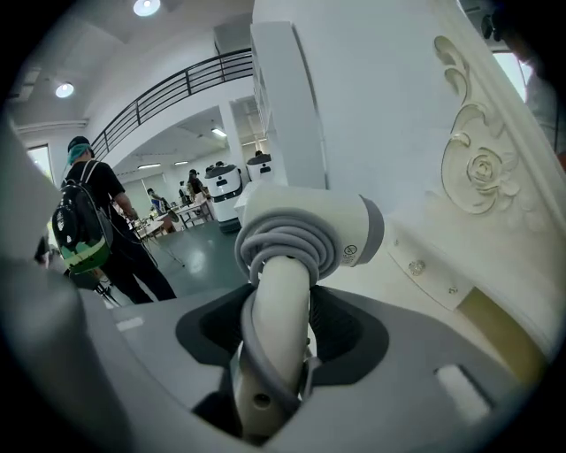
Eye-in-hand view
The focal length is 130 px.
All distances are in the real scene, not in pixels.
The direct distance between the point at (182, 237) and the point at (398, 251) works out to 348 cm.
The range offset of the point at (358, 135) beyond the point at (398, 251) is 21 cm.
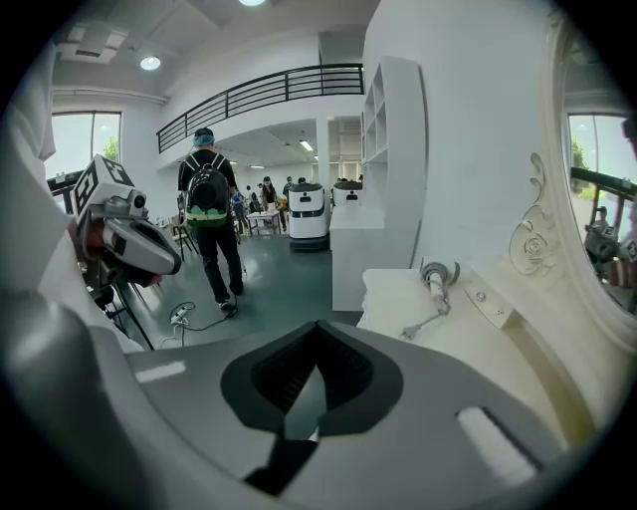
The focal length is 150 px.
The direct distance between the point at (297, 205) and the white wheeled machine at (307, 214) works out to 21 cm.
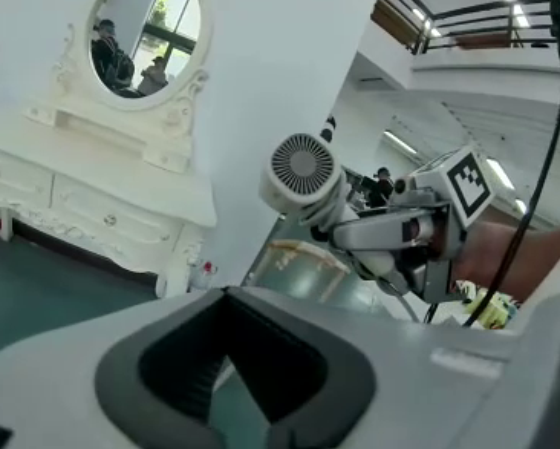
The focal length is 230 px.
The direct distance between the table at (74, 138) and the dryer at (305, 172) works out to 88 cm.
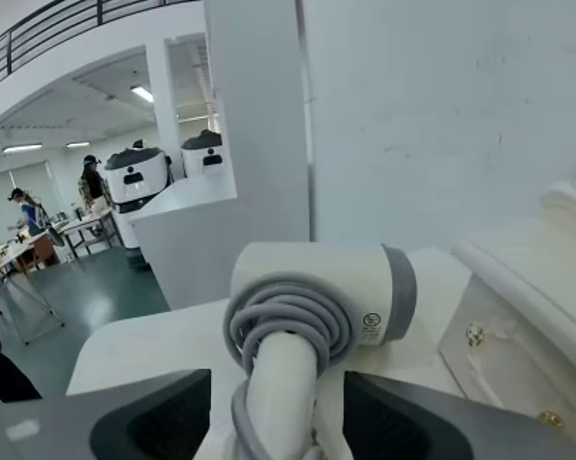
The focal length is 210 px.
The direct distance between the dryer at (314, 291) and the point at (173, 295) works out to 80 cm.
